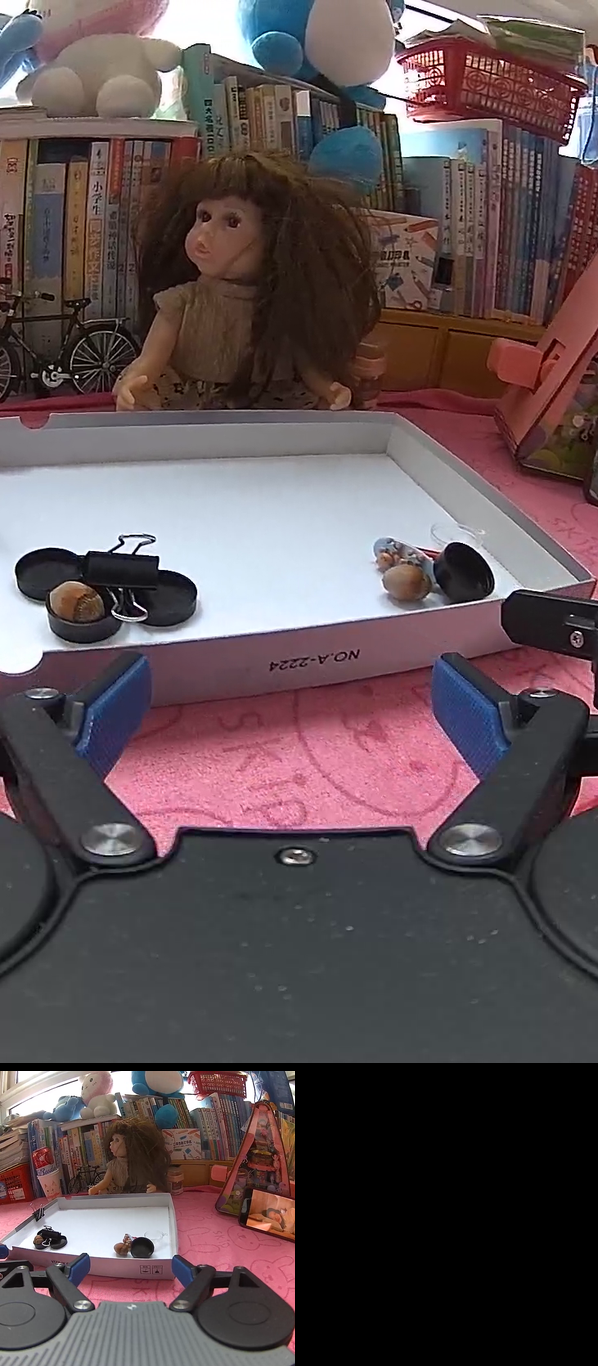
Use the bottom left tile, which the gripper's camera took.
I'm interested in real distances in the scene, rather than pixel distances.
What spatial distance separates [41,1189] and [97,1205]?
0.322 m

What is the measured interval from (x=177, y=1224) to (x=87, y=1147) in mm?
421

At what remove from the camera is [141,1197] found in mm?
398

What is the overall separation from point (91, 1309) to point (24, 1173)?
650mm

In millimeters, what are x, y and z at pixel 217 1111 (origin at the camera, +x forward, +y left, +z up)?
(428, -233, 336)

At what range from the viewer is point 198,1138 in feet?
1.521

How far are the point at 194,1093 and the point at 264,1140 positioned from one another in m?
0.414

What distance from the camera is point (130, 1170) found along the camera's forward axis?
0.416 meters

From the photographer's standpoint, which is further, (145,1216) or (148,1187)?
(148,1187)

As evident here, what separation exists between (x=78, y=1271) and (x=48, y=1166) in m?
0.478

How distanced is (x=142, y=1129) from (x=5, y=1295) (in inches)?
16.04

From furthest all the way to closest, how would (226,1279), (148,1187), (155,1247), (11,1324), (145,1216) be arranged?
(148,1187) > (145,1216) > (155,1247) > (226,1279) > (11,1324)

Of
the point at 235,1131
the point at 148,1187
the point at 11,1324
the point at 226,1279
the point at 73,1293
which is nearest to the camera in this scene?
the point at 11,1324

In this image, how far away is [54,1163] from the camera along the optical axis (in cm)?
47.4

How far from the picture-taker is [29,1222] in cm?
30.8

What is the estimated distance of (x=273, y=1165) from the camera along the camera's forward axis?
0.266 meters

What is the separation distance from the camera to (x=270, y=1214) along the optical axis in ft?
0.877

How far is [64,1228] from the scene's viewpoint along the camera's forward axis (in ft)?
1.076

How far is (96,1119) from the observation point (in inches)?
18.24

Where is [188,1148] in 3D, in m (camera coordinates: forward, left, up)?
(0.479, -0.128, 0.214)

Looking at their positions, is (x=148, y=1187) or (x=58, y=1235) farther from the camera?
(x=148, y=1187)

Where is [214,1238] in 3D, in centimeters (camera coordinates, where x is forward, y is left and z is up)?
(27.9, -11.8, -3.5)

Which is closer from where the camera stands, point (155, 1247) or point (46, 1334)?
point (46, 1334)
